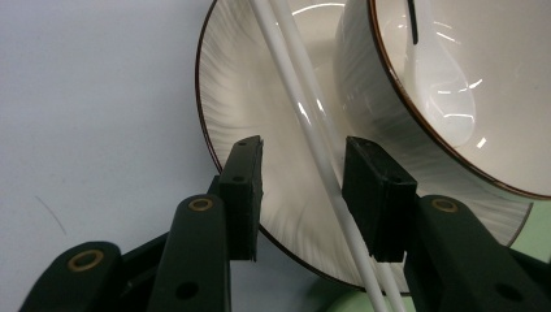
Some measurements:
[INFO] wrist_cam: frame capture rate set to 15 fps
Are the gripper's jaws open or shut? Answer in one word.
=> Open
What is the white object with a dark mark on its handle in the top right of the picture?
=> It is a white spoon.
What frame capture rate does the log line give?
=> 15 fps
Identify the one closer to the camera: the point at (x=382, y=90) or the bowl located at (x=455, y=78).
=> The point at (x=382, y=90).
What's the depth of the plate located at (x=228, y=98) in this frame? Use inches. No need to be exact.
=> Approximately 5 inches.
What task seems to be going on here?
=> The gripper seems to be picking up or placing a pair of white chopsticks among some dishes.
